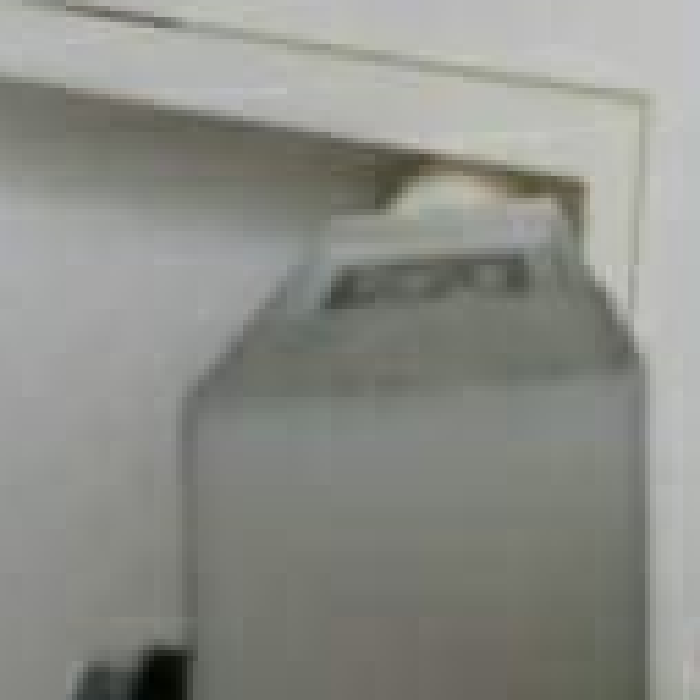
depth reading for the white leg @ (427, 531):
7.0cm
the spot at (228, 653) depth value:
7.5cm
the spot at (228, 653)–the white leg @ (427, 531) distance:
1.8cm
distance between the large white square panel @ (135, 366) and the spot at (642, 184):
9.6cm
